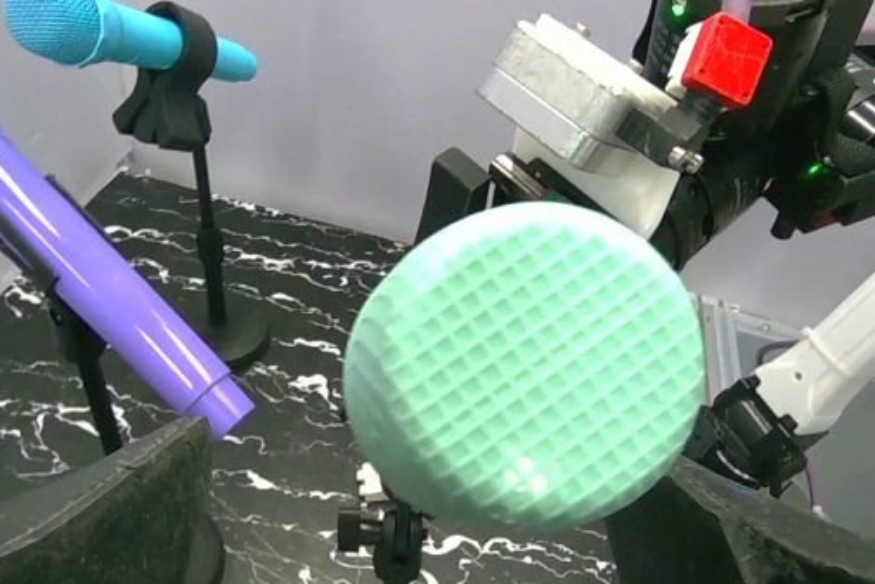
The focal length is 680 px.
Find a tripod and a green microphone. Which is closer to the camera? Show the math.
Tripod: pixel (397, 536), depth ≈ 34.4 cm
Green microphone: pixel (524, 380), depth ≈ 8.8 cm
Compare the depths: 8.8 < 34.4
Closer: green microphone
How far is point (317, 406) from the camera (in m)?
0.69
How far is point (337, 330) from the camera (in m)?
0.77
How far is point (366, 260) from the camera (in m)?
0.85
